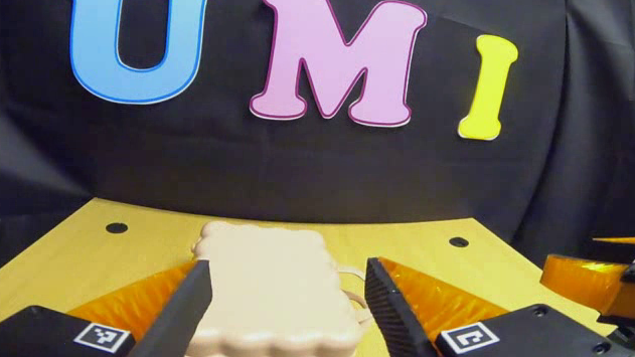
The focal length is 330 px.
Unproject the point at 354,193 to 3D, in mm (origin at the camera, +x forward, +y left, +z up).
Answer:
(825, -95, -46)

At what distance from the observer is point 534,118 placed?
0.83m

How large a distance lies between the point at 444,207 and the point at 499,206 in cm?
22.2

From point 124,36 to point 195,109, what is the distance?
0.773 ft

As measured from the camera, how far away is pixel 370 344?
1.540 feet

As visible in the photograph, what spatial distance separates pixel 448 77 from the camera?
2.331 feet

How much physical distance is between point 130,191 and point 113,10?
0.50m

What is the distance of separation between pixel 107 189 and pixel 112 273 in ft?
0.93

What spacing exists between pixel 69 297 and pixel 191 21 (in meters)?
0.67

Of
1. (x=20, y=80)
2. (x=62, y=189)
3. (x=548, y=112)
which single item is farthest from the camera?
(x=548, y=112)

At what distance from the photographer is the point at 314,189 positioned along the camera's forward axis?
797mm

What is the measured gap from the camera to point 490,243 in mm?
839

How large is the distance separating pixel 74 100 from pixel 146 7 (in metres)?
0.29

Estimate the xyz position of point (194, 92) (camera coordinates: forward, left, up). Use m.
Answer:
(0.604, 0.253, 0.196)

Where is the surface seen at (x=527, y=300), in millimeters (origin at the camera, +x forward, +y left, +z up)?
(582, -483, -350)

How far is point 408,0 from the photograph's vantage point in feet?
2.01

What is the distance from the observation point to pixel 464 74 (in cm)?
71.5

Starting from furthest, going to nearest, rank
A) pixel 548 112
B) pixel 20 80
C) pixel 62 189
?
pixel 548 112
pixel 62 189
pixel 20 80

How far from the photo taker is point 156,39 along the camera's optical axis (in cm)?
52.3

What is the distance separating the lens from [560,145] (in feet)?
2.85

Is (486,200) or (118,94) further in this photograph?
(486,200)

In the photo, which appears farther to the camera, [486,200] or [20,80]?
[486,200]

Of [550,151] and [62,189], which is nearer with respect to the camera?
[62,189]
